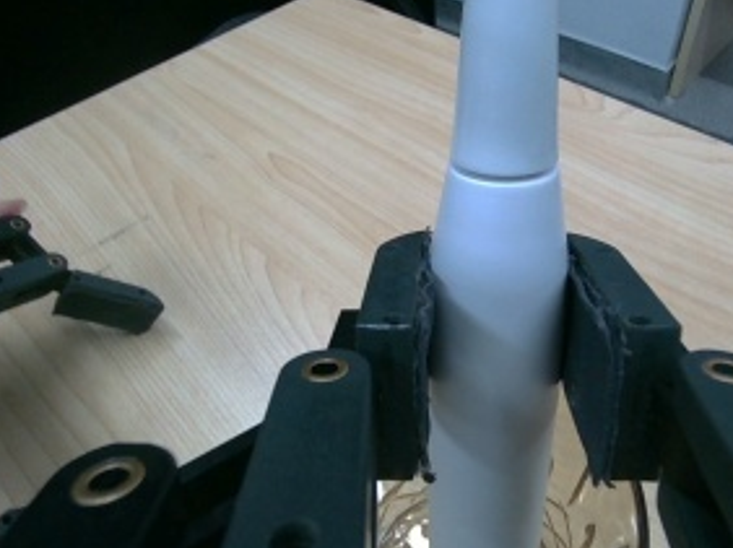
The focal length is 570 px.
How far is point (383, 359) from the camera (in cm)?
7.4
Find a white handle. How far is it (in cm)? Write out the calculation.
Location: (497, 271)
Opposite edges: (432, 244), (565, 244)
Apparent size = 565 - 432 = 133 px
True size: about 2.1 cm
Depth = focal length * true size / apparent size = 570 * 2.1 / 133 = 9.0 cm
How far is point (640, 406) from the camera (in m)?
0.075
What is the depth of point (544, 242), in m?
0.085
